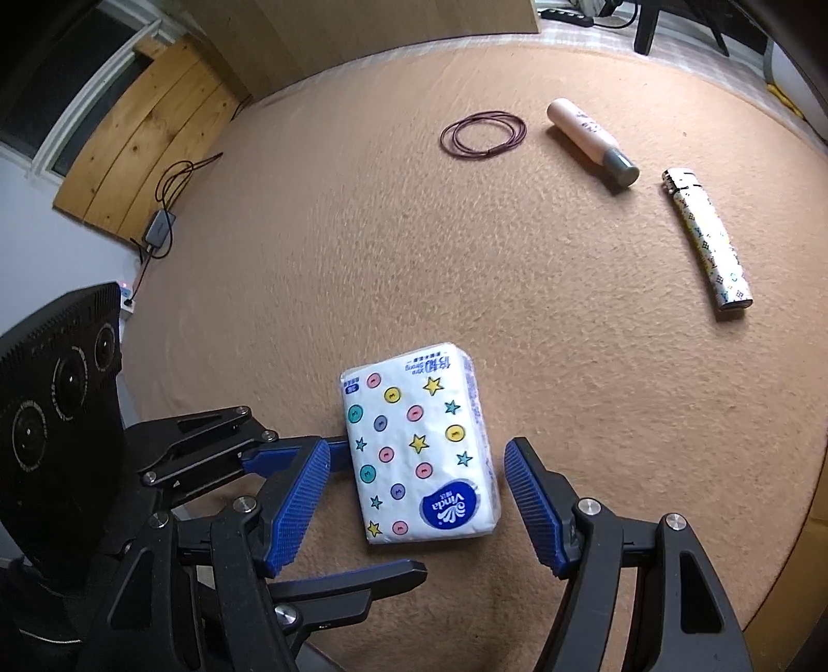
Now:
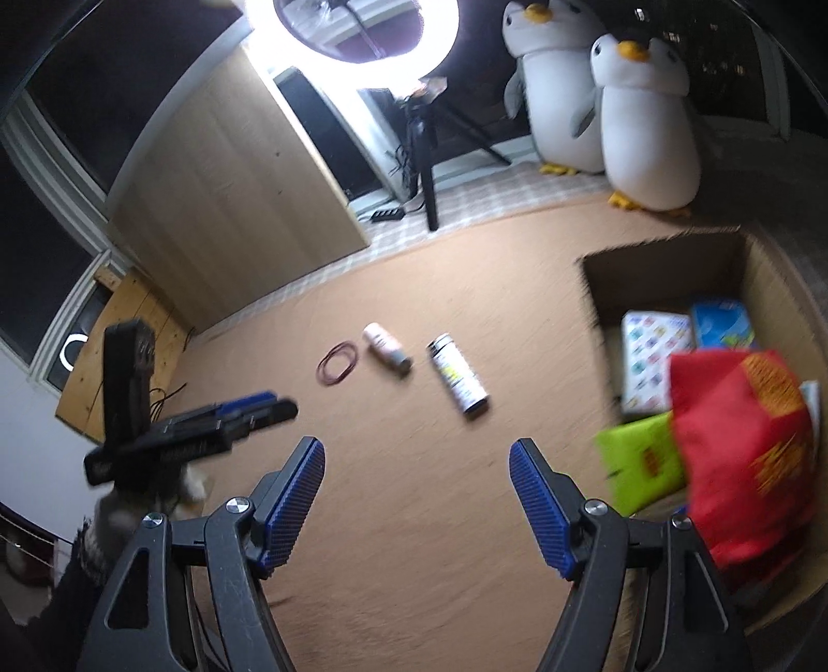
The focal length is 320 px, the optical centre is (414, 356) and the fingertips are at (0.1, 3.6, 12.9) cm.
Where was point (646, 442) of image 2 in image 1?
out of view
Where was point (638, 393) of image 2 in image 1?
out of view
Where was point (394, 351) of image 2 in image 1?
[612, 148]
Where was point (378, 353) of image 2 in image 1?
[577, 140]
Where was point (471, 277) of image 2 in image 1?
[709, 127]
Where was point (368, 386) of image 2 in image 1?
[543, 183]
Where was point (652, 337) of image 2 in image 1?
out of view
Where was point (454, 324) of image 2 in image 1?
[696, 166]
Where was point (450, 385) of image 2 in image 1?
[700, 247]
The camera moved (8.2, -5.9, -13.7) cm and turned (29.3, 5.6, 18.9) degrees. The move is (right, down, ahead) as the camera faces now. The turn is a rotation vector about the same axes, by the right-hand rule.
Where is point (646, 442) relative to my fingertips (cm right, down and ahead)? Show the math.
Match in image 1: out of view, so can't triangulate
Estimated depth ≈ 12.3 cm
Right of the camera ≈ 11.4 cm
Down from the camera ≈ 4.2 cm
From the fingertips = (right, down, depth) - fingertips = (11.4, 4.2, 12.3) - (0.1, 3.6, 12.9) = (11.3, 0.6, -0.6) cm
If I closed now, would that point be between the fingertips? no
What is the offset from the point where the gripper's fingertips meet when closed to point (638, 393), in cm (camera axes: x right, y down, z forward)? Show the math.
Match in image 1: out of view, so can't triangulate
Estimated depth ≈ 16.3 cm
Right of the camera ≈ 13.9 cm
Down from the camera ≈ 2.3 cm
From the fingertips = (right, down, depth) - fingertips = (13.9, 2.3, 16.3) - (0.1, 3.6, 12.9) = (13.8, -1.3, 3.4) cm
If I closed now, would that point be between the fingertips? no
